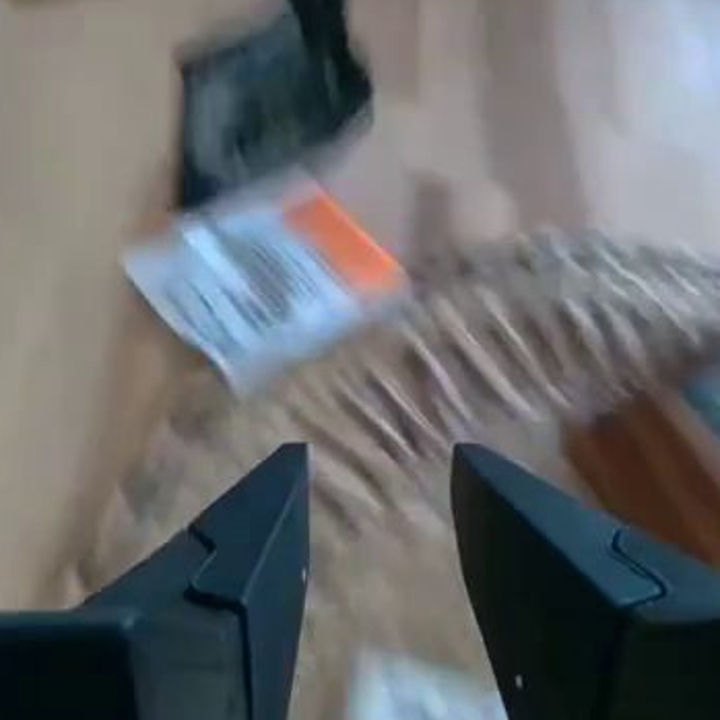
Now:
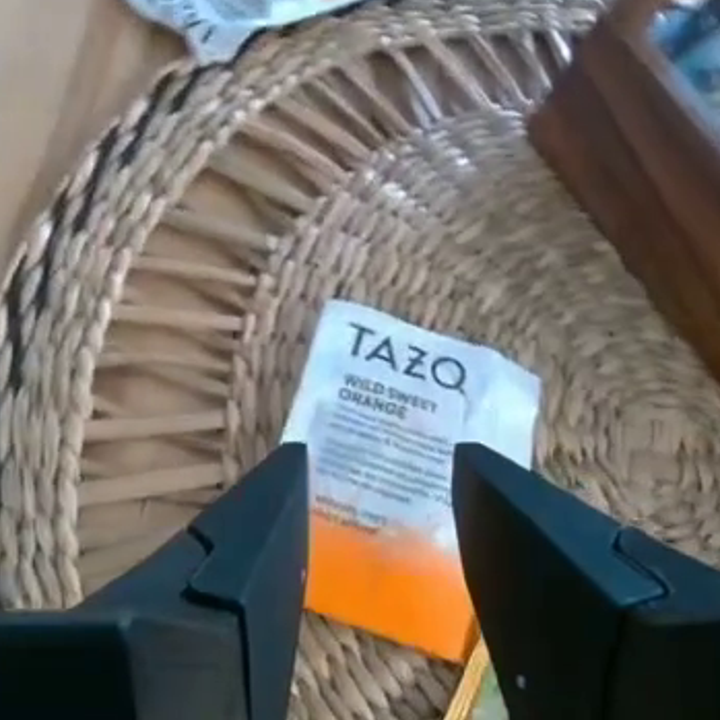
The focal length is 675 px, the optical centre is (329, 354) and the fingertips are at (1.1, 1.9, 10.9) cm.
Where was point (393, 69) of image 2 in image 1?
[426, 375]
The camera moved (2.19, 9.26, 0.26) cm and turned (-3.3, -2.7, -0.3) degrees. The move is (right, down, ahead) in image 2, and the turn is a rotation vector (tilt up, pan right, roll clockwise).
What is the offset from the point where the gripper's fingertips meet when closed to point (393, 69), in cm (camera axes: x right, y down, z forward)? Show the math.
Same point in image 1: (426, 375)
Lens distortion: small
Without the rotation = (426, 375) rotated by (3.3, 2.7, 0.3) degrees = (459, 337)
Disparity in y = 337 - 69 = 268 px
Pixels from centre = 337 - 354 = -17 px
Depth = (focal length × move down - pixels from centre × move ahead) / disparity = (675 × 9.26 - (-17) × 0.26) / 268 = (6250.5 - (-4.42)) / 268 = 6254.92 / 268 = 23.3 cm
Right of the camera = (x - centre x) × depth / focal length = (393 - 329) × 23.3 / 675 = 2.2 cm
Down from the camera = (y - centre y) × depth / focal length = (69 - 354) × 23.3 / 675 = -9.8 cm
From the fingertips = (right, down, depth) - fingertips = (2.2, -9.8, 23.3) - (1.1, 1.9, 10.9) = (1.1, -11.7, 12.4) cm
Between the fingers? no
